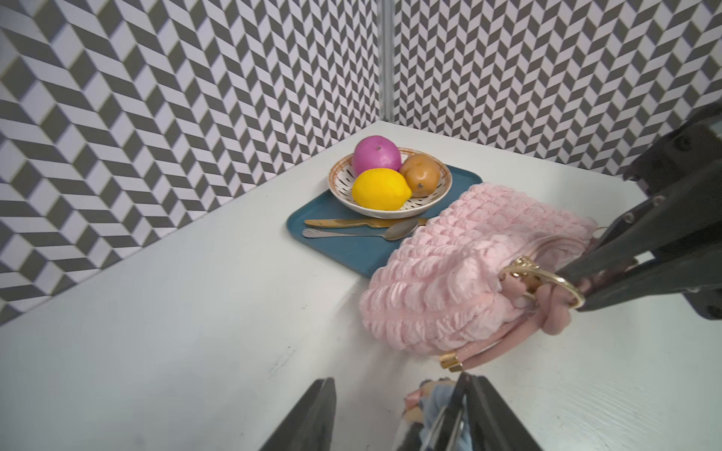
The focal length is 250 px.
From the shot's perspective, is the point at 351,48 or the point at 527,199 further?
the point at 351,48

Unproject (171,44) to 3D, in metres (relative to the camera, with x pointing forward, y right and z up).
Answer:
(0.313, -0.256, 0.225)

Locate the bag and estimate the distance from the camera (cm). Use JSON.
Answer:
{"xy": [461, 265], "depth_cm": 16.2}

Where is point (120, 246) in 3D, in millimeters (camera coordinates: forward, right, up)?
(335, -343, -10)

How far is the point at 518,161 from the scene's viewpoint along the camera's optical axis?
523 mm

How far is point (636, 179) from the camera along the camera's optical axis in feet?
0.541

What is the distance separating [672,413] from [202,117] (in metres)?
0.604

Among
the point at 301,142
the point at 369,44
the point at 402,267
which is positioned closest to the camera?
the point at 402,267

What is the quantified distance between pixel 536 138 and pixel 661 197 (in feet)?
1.696

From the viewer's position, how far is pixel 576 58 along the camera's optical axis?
47.5cm

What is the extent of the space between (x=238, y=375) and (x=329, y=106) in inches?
19.53

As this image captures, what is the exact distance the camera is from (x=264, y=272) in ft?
1.035

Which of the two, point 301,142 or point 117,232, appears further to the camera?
point 301,142

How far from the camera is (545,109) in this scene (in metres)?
0.537

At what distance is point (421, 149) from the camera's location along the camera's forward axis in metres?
0.564

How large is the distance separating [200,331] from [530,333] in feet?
0.980

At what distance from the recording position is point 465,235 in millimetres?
200

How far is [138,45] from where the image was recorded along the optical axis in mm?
293
